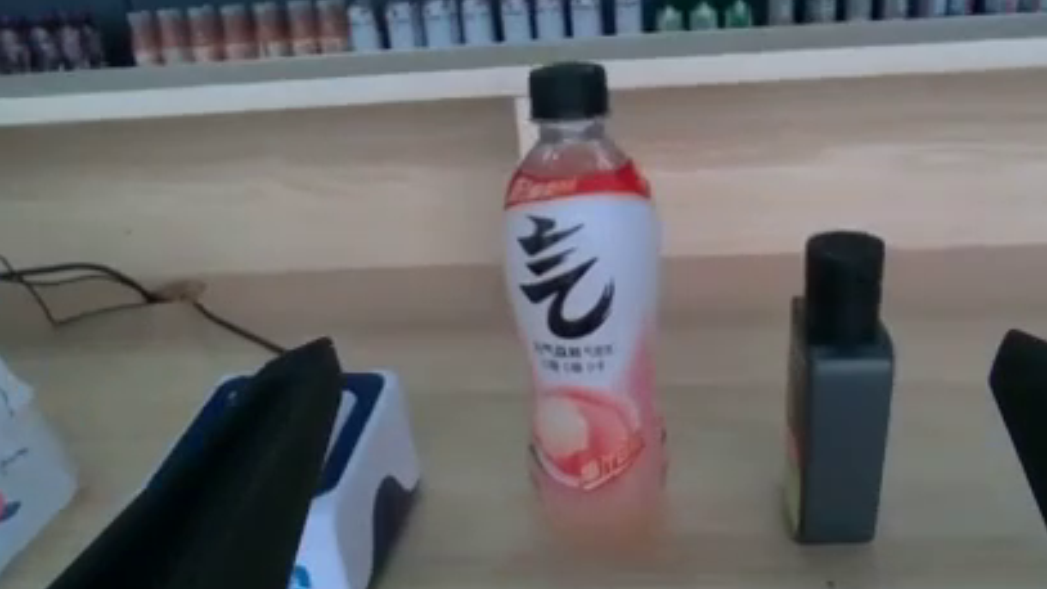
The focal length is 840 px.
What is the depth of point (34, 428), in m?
0.438
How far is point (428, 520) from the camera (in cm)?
41.3
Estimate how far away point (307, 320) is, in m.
0.634
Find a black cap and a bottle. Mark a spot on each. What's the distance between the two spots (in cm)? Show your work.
Black cap: pixel (572, 83), depth: about 30.4 cm
Bottle: pixel (582, 227), depth: about 31.0 cm
Gap across the image: about 5.1 cm
Depth gap = 31.0 - 30.4 = 0.6 cm
Distance = sqrt(gap across the image^2 + depth gap^2) = sqrt(5.1^2 + 0.6^2) = 5.1 cm
